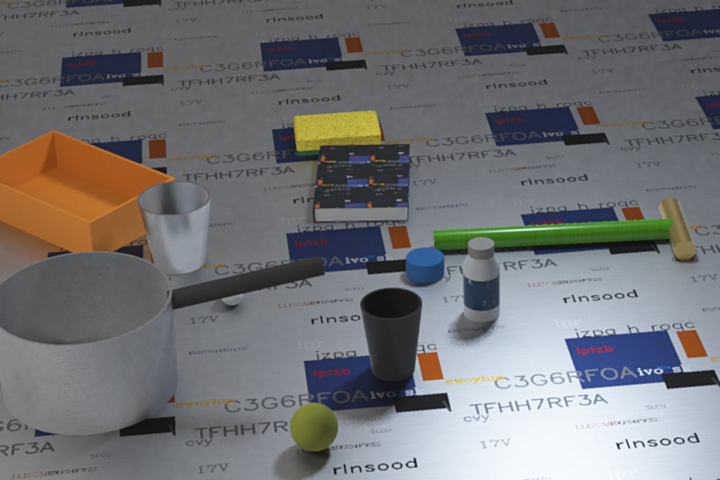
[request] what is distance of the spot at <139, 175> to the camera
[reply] 2.61 m.
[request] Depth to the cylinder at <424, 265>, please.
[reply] 2.41 m.
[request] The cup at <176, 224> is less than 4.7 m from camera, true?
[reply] Yes.
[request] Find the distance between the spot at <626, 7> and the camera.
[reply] 3.13 m.
